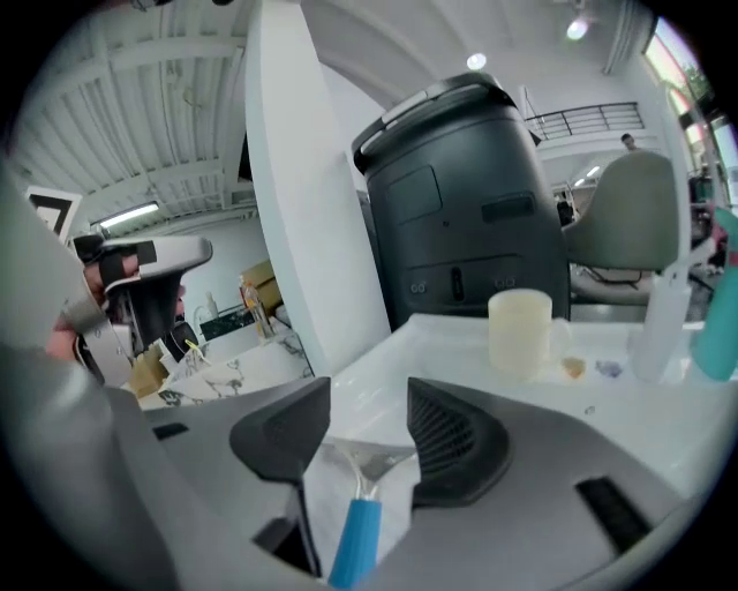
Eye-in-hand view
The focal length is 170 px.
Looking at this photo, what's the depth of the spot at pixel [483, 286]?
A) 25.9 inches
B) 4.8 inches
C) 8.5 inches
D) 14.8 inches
D)
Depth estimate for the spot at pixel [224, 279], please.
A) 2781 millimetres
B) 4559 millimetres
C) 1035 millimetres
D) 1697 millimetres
A)
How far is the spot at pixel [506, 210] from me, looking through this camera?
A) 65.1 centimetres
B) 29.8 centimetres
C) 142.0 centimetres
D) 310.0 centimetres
B)
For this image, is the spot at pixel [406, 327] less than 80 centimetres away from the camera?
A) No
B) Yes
B)
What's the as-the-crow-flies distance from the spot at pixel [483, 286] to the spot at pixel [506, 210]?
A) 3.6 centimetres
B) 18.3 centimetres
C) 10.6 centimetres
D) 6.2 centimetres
B)
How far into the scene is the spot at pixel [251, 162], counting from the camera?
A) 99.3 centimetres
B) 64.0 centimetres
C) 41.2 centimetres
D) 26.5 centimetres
C)
